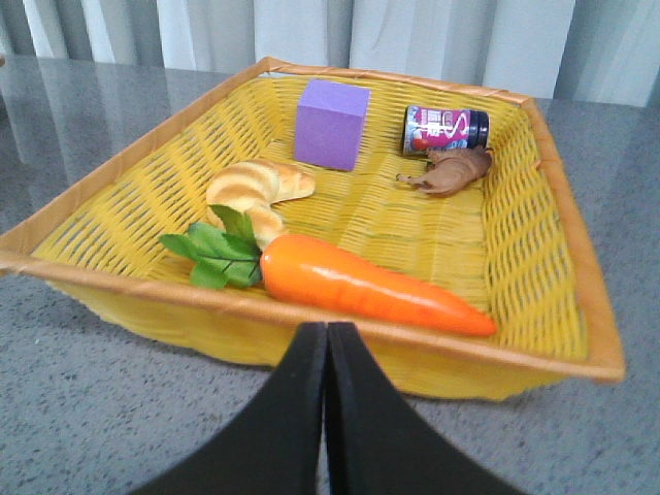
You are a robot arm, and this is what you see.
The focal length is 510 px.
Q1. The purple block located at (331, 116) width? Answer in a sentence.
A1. Side to side, the width of the purple block located at (331, 116) is about 6.0 centimetres.

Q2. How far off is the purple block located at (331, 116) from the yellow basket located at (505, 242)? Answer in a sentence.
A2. The distance separating the yellow basket located at (505, 242) and the purple block located at (331, 116) is roughly 18.5 centimetres.

